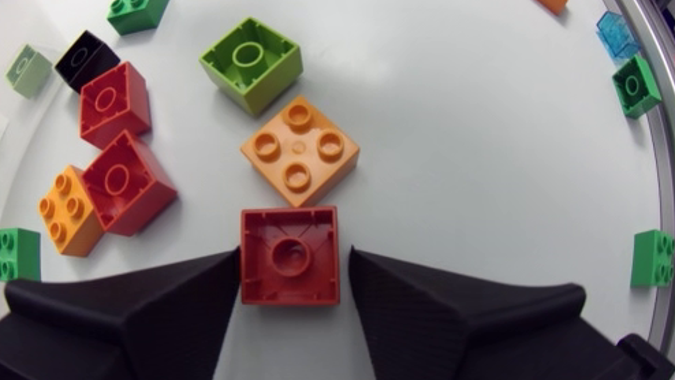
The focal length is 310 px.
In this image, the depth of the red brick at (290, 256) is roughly 10.4 centimetres.
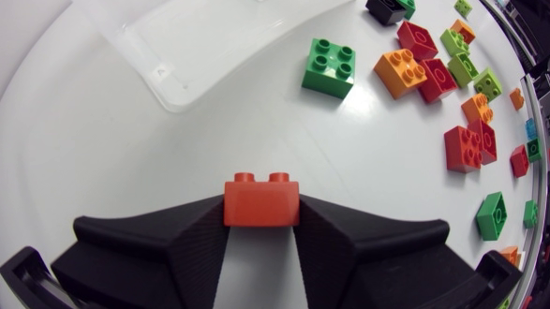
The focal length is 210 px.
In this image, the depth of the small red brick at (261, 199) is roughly 8.6 centimetres.
